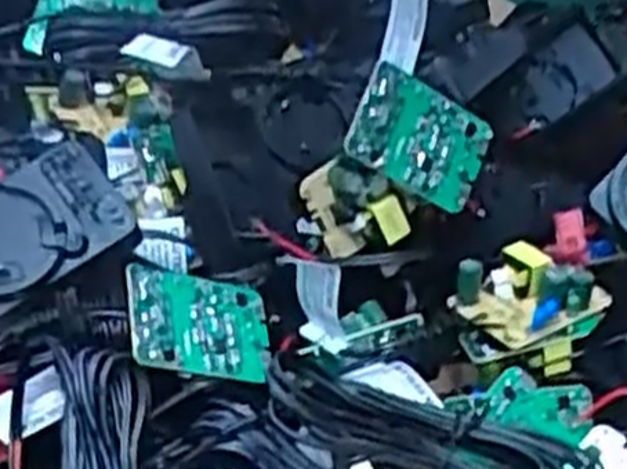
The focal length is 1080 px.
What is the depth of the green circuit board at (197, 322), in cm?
35.4
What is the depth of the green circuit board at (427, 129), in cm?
38.3
